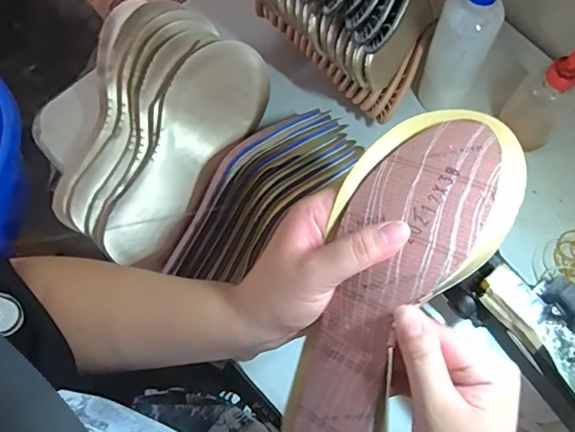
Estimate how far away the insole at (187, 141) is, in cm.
48.6
